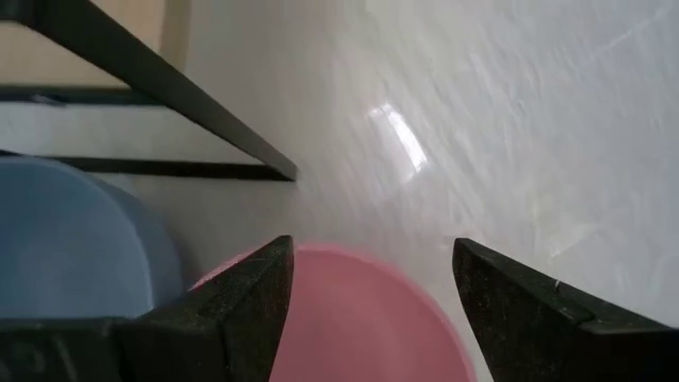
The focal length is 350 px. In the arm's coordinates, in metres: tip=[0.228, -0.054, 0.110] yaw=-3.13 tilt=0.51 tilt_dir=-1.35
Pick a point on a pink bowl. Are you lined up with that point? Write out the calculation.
Pink bowl: at (368, 332)
Going straight down, the gripper lands at: (379, 246)
Offset right in the image ≈ -0.007 m
Offset up in the image ≈ -0.053 m
Image right, in the arm's axes = (cos(yaw), sin(yaw)) = (cos(-3.13), sin(-3.13)) = (-1.000, -0.012)
Image up, in the arm's axes = (-sin(yaw), cos(yaw)) = (0.012, -1.000)
Move = offset right × image right + offset up × image up = -0.007 × (-1.000, -0.012) + (-0.053) × (0.012, -1.000) = (0.006, 0.053) m
New position = tip + move = (0.228, -0.054) + (0.006, 0.053) = (0.234, -0.001) m
Length of the move = √(0.006² + 0.053²) = 0.053 m
Lined up (within 0.02 m)? 0.053 ≥ 0.02, so no
